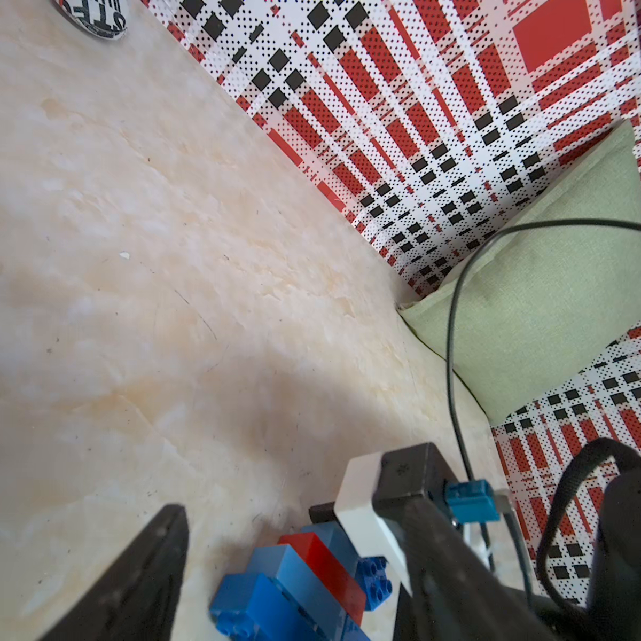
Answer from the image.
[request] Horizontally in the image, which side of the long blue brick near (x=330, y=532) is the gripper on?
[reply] left
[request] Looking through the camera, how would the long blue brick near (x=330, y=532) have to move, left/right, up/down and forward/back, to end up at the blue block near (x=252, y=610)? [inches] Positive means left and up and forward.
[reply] 1.8, -0.1, -2.5
